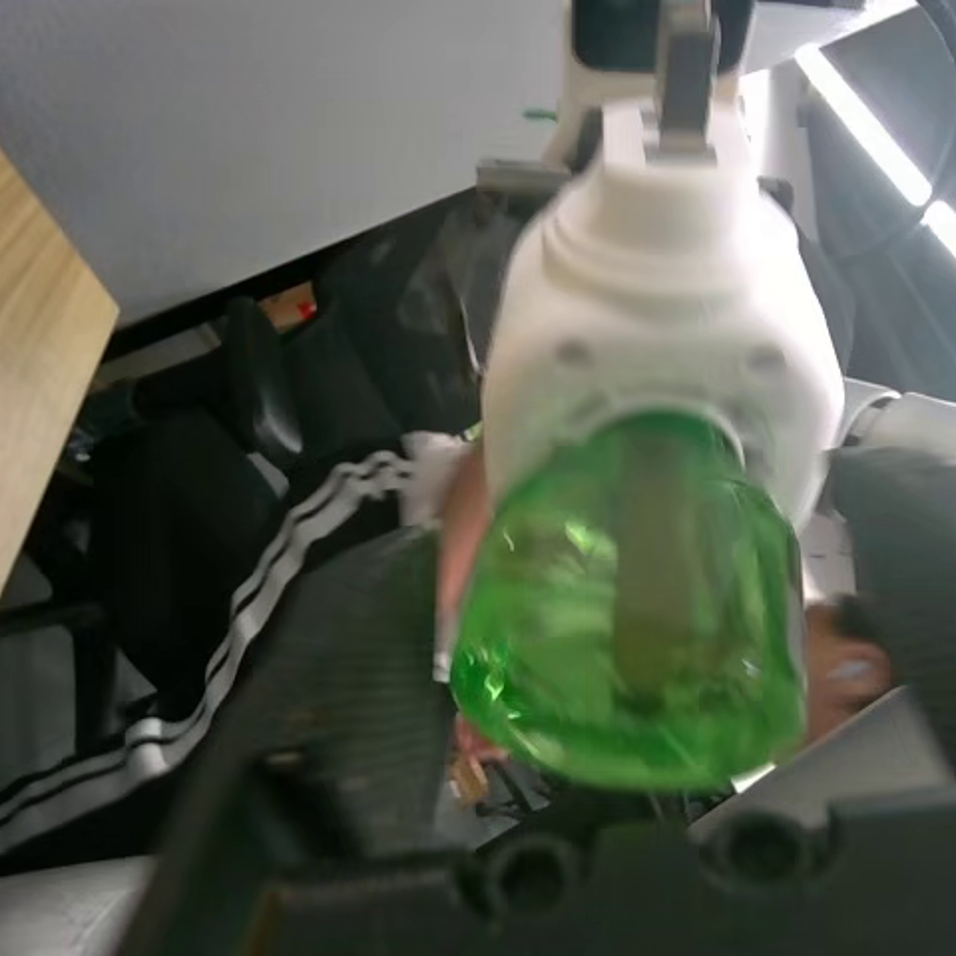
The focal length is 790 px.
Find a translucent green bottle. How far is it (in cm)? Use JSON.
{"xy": [648, 678], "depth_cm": 8.8}
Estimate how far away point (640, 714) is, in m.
0.088
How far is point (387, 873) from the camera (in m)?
0.058
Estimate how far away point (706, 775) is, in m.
0.088
